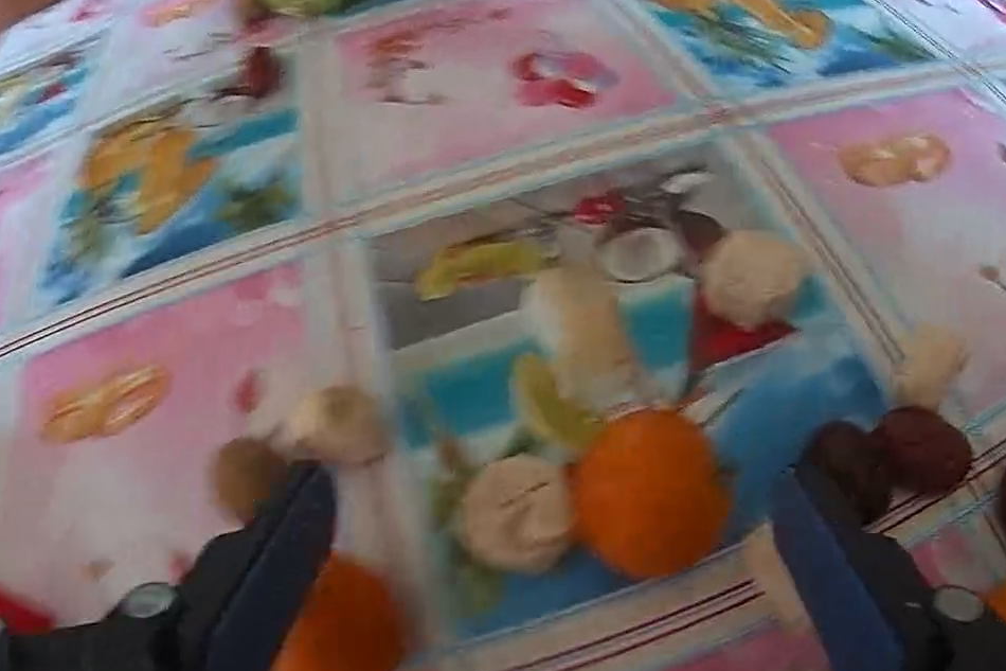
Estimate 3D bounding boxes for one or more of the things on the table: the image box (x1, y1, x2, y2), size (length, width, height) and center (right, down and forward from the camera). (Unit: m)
1. orange fruit: [571, 408, 731, 580]; [0.030, 0.029, 0.031]; [0.030, 0.037, 0.132] m
2. brown nut: [874, 406, 973, 495]; [0.026, 0.016, 0.016]; [0.100, 0.032, 0.135] m
3. beige mushroom: [452, 455, 573, 575]; [0.026, 0.026, 0.017]; [0.003, 0.041, 0.142] m
4. beige mushroom: [894, 324, 969, 410]; [0.018, 0.017, 0.023]; [0.107, 0.013, 0.142] m
5. beige mushroom: [284, 385, 390, 465]; [0.023, 0.013, 0.021]; [-0.041, 0.025, 0.158] m
6. beige mushroom: [701, 229, 809, 330]; [0.025, 0.022, 0.018]; [0.068, -0.013, 0.168] m

